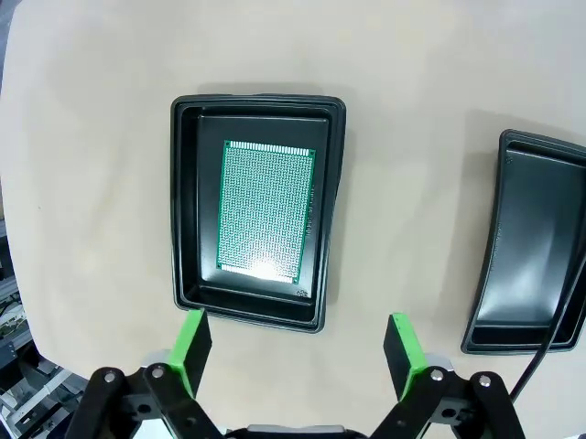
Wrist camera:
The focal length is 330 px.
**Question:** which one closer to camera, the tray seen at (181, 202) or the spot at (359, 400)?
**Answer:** the tray seen at (181, 202)

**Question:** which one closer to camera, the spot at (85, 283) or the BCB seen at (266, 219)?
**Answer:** the BCB seen at (266, 219)

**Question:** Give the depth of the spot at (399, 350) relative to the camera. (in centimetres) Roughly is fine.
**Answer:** 11cm

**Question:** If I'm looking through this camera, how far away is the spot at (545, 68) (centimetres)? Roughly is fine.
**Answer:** 20cm

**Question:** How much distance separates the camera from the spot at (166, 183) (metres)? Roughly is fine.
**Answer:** 0.30m

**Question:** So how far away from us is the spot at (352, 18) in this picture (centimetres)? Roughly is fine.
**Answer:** 23cm

